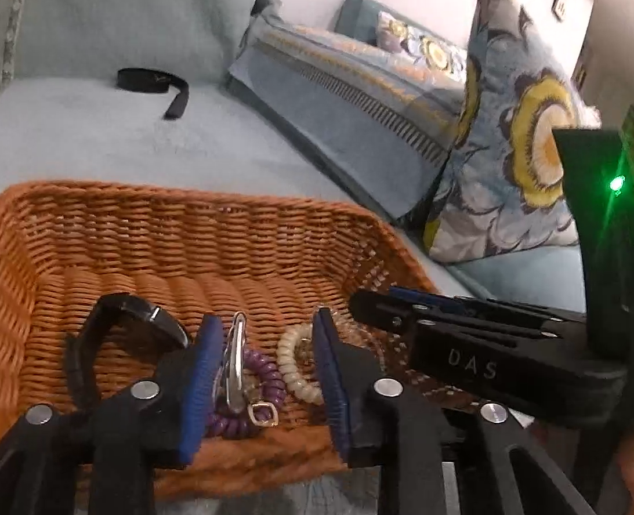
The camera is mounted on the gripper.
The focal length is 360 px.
- the spot at pixel (468, 166) camera depth: 40.2 cm
- distance from camera to the spot at pixel (83, 213): 19.9 cm
- distance camera to the spot at pixel (17, 146): 32.1 cm
- straight-line distance the spot at pixel (83, 213) to the spot at pixel (69, 187): 2.0 cm
- the spot at pixel (69, 187) depth from viewpoint: 19.0 cm
- proximity winner the spot at pixel (464, 332) vs the spot at pixel (370, 10): The spot at pixel (464, 332)
